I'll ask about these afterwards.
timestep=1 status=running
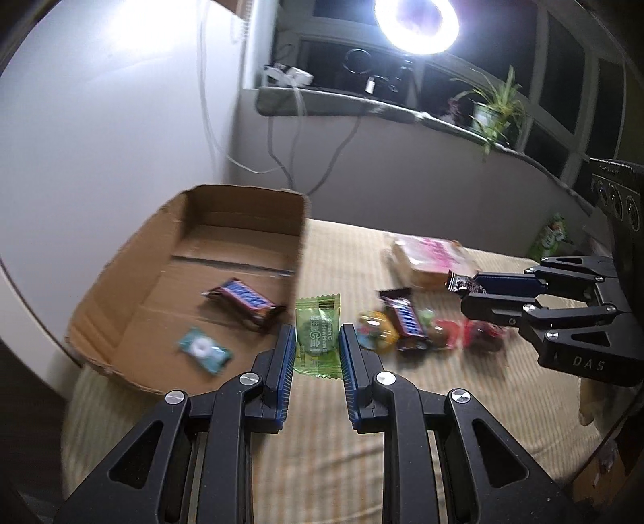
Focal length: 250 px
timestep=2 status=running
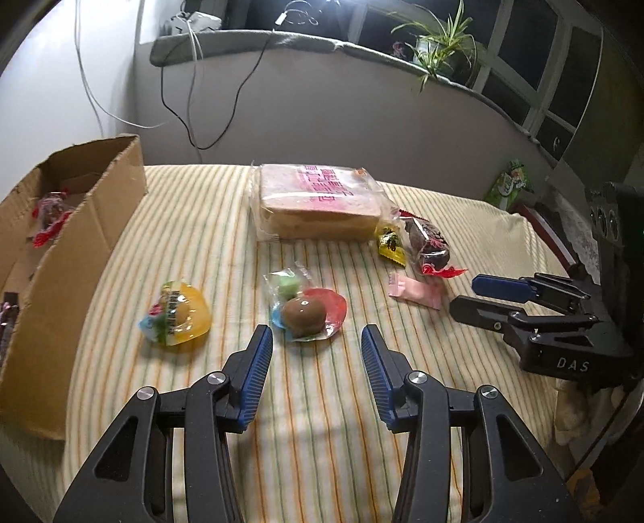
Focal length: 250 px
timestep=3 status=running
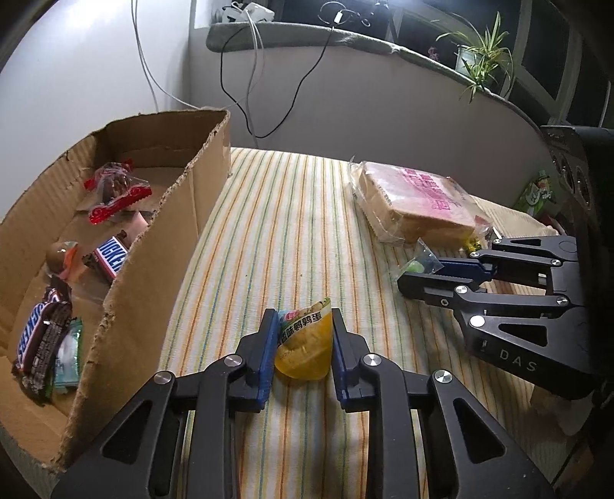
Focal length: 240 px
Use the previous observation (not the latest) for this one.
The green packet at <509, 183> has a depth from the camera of 67.2 centimetres.
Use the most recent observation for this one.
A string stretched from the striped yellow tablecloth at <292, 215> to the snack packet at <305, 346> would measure 11.0 centimetres.
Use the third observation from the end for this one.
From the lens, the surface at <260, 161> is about 61.3 centimetres away.
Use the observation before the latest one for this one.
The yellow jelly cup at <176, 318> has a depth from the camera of 12.3 centimetres.
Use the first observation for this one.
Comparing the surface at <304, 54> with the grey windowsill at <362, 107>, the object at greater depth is the surface at <304, 54>.
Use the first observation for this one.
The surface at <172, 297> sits 22.3 centimetres from the camera.
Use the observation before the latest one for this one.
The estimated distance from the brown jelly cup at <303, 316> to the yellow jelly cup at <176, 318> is 7.6 centimetres.
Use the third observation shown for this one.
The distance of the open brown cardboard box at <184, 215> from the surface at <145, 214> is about 7.4 centimetres.
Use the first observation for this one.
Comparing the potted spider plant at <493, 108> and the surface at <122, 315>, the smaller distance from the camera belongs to the surface at <122, 315>.
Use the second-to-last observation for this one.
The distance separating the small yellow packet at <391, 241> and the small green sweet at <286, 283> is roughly 10.7 centimetres.
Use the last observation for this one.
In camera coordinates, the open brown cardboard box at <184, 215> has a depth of 11.3 centimetres.
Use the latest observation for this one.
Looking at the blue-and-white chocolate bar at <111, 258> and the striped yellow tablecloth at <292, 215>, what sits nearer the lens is the blue-and-white chocolate bar.
